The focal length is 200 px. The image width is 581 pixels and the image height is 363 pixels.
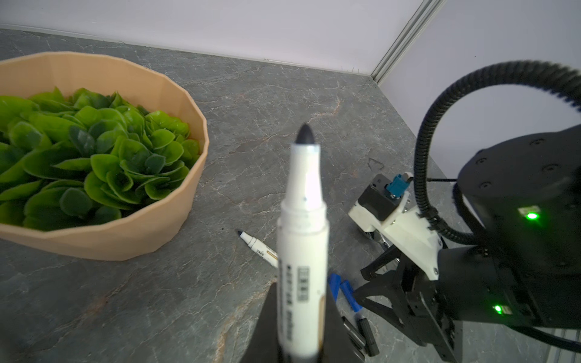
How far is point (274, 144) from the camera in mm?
353

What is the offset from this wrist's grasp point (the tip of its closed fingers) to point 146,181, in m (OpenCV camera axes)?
(-0.095, -0.049, 0.037)

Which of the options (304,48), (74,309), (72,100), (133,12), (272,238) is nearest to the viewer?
(72,100)

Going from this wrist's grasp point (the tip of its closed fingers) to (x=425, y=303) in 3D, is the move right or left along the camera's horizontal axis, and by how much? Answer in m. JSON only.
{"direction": "right", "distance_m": 0.108}

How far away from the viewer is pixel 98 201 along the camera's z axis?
0.113 metres

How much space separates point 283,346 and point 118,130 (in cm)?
16.3

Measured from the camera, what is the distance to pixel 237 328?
0.208m

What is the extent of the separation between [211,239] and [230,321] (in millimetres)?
83

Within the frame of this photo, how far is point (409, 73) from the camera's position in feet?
2.103

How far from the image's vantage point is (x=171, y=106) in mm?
188

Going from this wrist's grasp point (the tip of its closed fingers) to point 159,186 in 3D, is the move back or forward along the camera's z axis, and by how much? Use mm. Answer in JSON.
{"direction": "forward", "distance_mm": 46}

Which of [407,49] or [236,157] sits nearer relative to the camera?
[236,157]

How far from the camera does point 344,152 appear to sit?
0.417 metres

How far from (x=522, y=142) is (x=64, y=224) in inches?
10.70

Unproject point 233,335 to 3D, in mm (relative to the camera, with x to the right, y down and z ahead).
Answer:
(-61, 147, 204)

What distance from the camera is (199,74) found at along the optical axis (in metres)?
0.366

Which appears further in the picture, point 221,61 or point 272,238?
point 221,61

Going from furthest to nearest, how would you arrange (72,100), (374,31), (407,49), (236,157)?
(407,49) → (374,31) → (236,157) → (72,100)

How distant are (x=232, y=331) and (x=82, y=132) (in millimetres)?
200

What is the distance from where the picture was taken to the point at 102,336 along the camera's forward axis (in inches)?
6.71

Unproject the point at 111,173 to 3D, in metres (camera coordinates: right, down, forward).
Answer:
(-0.109, -0.003, 0.121)

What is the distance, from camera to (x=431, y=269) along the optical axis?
0.581 feet

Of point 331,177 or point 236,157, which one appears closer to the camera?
point 236,157

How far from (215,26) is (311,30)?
221 mm

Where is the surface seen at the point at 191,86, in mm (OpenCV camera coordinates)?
(-174, -145, 344)

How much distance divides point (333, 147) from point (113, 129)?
34.2cm

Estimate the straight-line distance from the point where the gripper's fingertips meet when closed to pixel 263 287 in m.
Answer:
0.161
